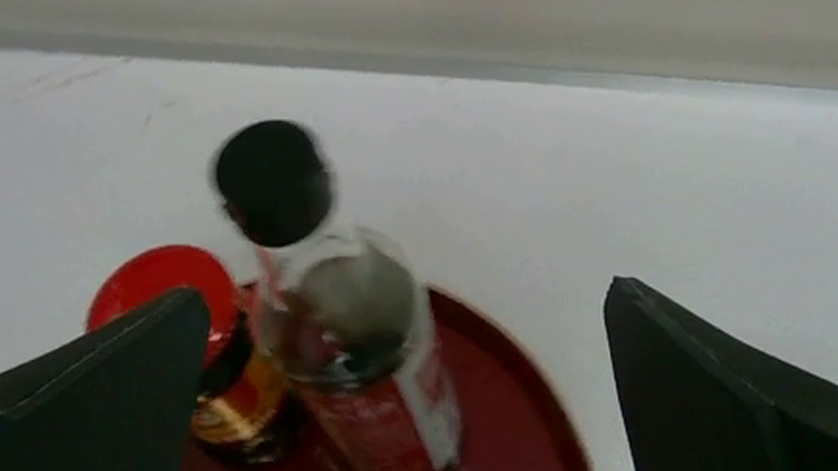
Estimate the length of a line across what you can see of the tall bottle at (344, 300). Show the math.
Actual span: about 5.9 cm
Edges: (270, 357), (400, 257)
Span in pixels = sqrt((400 - 270)^2 + (357 - 257)^2) = 164 px
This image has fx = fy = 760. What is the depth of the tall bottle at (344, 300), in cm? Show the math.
Distance = focal length * actual span / span in pixels = 760 * 5.9 / 164 = 27.3 cm
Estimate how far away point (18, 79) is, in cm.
63.1
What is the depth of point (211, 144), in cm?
55.7
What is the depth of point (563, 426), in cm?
38.5
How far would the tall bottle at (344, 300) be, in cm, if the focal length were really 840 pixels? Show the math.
Distance = focal length * actual span / span in pixels = 840 * 5.9 / 164 = 30.2 cm
